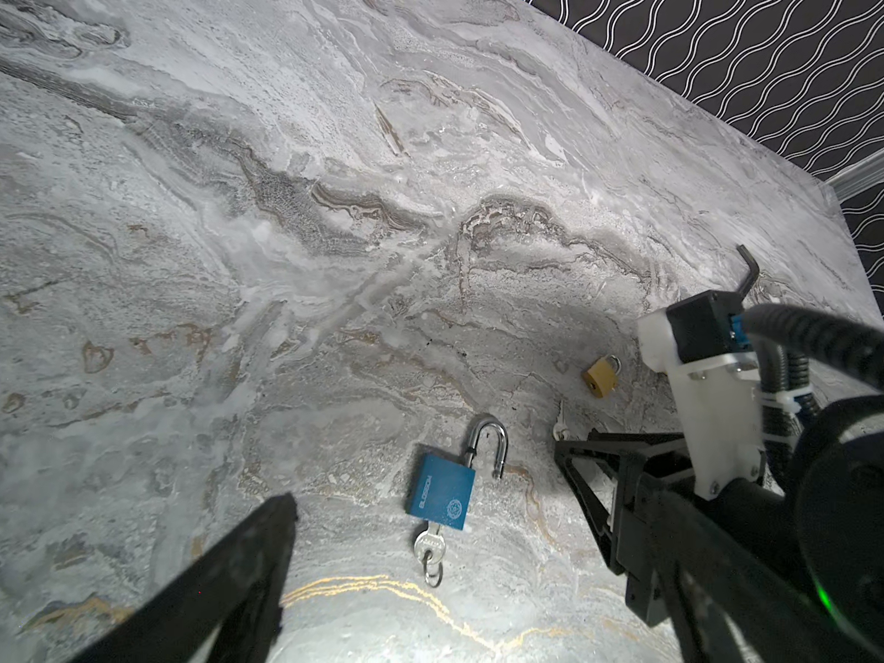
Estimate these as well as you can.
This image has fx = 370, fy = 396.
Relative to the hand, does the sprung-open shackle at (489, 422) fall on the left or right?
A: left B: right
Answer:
B
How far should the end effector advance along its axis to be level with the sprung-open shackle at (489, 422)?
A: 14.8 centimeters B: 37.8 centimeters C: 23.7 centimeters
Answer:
A
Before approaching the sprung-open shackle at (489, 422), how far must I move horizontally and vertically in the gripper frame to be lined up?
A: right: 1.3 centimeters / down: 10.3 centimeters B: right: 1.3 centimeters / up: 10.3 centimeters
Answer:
A
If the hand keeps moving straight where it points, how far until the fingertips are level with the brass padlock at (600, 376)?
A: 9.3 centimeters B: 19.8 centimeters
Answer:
B
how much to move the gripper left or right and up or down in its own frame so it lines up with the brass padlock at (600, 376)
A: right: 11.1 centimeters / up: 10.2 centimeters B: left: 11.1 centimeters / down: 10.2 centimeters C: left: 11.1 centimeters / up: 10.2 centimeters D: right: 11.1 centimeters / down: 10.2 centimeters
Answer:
D
